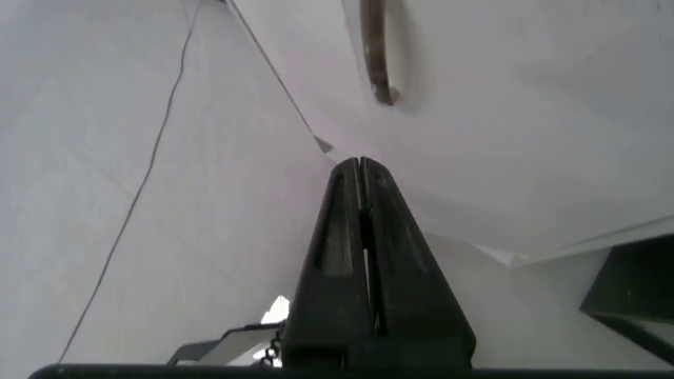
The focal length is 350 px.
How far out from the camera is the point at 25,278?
1143 millimetres

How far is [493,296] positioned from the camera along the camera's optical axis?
0.750m

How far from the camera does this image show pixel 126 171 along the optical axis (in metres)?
1.140

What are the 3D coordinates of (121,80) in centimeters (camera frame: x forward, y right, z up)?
(126.0, -78.4, 39.6)

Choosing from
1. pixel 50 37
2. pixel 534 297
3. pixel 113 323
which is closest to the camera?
pixel 534 297

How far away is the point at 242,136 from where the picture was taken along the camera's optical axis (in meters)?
1.033

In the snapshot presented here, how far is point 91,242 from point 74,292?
156mm

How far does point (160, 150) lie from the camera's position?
1.111 metres

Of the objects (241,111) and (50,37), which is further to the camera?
(50,37)

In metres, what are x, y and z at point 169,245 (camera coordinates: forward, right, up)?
(1.015, -0.490, -0.170)

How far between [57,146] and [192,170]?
25.21 inches

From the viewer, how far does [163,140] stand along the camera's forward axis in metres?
1.119

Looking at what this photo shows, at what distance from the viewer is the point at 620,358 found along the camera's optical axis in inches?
26.41

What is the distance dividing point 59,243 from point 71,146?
1.168 feet

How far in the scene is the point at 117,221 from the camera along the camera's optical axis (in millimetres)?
1097

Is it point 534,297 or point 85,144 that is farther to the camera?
point 85,144

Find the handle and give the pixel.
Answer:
[375, 53]

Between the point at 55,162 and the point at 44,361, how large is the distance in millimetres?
670
